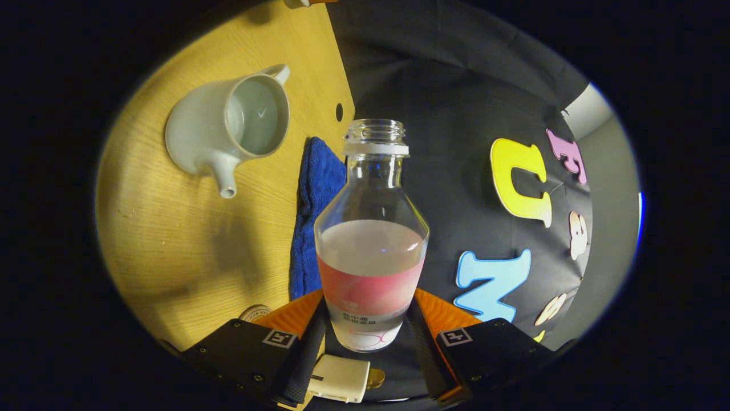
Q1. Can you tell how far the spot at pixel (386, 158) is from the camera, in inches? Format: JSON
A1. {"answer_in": 3.0}

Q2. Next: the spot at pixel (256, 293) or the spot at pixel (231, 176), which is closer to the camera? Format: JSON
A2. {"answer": "spot at pixel (231, 176)"}

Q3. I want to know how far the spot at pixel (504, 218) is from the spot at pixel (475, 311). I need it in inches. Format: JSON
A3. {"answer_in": 13.6}

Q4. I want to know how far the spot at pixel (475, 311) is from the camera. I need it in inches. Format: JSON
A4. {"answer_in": 16.4}

